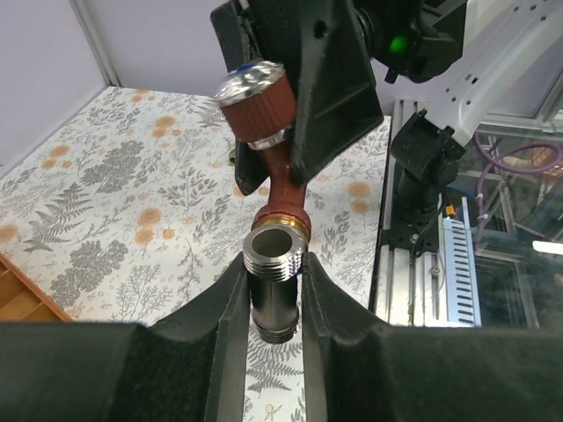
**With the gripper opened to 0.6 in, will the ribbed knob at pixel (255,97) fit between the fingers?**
no

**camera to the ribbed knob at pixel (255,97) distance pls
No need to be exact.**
6 in

